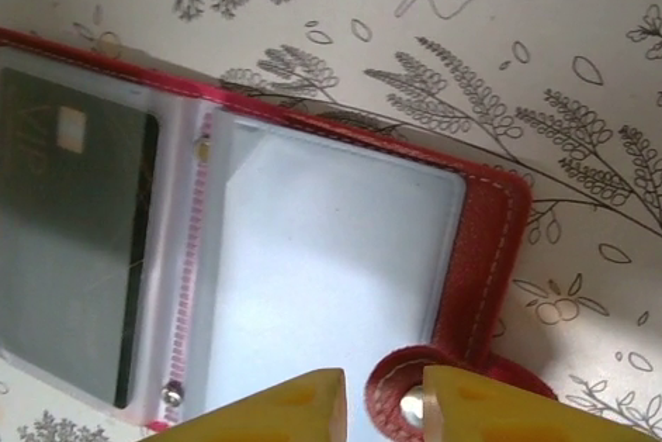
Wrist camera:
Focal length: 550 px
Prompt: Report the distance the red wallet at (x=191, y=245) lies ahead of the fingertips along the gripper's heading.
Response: 2.1 in.

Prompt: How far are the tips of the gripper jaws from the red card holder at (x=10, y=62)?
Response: 5.2 in.

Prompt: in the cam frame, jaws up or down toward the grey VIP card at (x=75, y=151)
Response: Up.

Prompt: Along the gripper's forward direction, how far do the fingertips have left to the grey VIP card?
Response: 2.5 in.

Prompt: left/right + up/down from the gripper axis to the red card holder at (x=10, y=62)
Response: Left by 3.9 in, up by 1.5 in.

